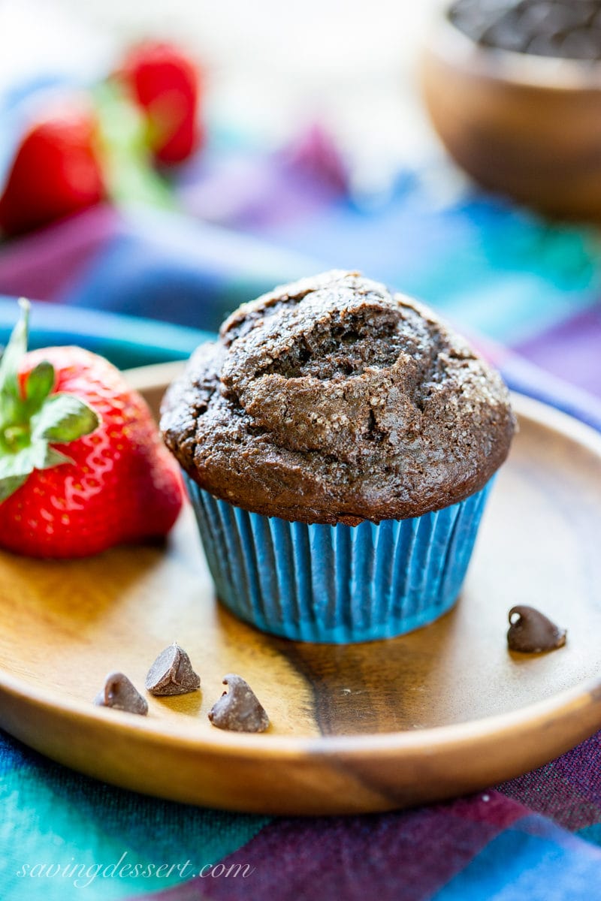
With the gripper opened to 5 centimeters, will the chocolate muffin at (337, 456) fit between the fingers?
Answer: No.
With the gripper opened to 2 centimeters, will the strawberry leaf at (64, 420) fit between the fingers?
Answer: Yes.
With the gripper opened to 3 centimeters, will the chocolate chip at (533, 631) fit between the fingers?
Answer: Yes.
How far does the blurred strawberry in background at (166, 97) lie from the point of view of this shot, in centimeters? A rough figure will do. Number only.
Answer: 52
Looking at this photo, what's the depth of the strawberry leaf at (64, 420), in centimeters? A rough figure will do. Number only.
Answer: 30
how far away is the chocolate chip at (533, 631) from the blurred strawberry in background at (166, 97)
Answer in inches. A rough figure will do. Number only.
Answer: 12
